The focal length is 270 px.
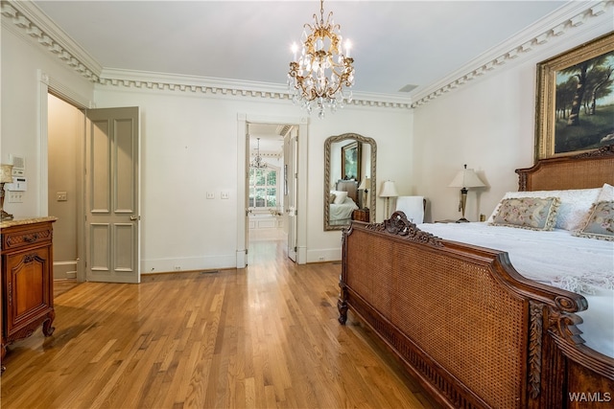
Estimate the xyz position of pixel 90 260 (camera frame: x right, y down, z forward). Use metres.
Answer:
(-2.81, 0.72, 3.54)

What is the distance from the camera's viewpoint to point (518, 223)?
2.33m

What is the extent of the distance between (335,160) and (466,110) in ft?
6.66

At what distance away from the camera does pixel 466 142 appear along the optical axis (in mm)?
3754

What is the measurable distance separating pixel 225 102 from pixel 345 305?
340 cm

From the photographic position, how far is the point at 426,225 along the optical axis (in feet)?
8.77

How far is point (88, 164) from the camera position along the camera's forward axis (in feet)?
11.6

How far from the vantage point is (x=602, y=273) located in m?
1.06

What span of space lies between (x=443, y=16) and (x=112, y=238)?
452 cm

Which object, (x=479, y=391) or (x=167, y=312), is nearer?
(x=479, y=391)

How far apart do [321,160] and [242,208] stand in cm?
154

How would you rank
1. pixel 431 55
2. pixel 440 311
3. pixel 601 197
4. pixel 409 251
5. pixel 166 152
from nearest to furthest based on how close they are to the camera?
pixel 440 311, pixel 409 251, pixel 601 197, pixel 431 55, pixel 166 152

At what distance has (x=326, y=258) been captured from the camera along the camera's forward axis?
4715 millimetres

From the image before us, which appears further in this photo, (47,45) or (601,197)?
(47,45)

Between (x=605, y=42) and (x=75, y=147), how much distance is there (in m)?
5.84

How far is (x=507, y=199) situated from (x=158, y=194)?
4.33 metres

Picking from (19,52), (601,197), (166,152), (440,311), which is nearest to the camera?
(440,311)

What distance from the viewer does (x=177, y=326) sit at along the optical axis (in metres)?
2.39

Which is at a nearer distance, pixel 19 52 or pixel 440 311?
pixel 440 311

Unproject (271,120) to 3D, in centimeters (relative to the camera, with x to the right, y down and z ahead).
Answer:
(-56, -135, 435)

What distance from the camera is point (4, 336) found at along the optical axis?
181 centimetres

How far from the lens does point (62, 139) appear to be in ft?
12.0

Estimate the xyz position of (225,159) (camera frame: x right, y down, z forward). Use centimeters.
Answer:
(-125, -70, 421)
